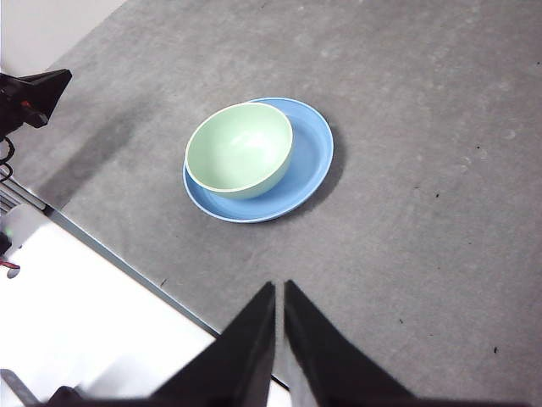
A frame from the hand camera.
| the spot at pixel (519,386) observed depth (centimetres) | 32 |
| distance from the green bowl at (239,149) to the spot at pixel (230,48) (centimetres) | 25 |
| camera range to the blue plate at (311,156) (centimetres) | 49 |
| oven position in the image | can't see any oven |
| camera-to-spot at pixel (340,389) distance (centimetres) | 7 |
